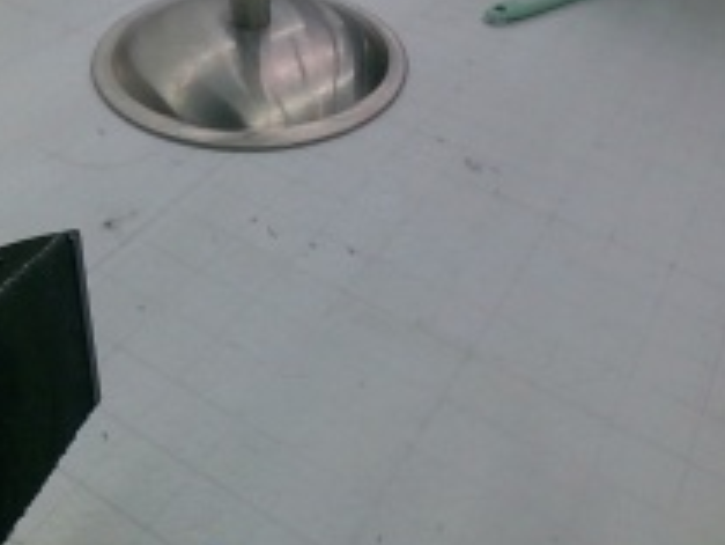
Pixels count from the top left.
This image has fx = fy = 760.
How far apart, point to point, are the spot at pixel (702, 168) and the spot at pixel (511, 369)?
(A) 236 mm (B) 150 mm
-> (B) 150 mm
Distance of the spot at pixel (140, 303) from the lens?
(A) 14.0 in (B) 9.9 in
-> (B) 9.9 in
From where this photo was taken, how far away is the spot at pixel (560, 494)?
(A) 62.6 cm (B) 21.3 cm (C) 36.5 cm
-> (B) 21.3 cm
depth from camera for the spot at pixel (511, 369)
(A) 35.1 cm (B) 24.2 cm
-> (B) 24.2 cm
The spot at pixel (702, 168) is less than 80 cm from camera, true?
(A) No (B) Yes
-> (B) Yes
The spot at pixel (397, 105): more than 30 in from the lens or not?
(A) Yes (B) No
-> (B) No
